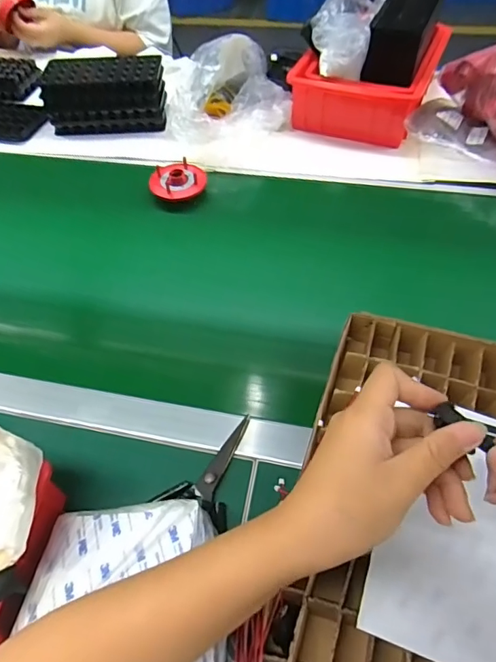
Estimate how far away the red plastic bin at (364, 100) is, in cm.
78.6
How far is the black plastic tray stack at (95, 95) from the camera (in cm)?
77.0
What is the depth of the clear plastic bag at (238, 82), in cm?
72.3
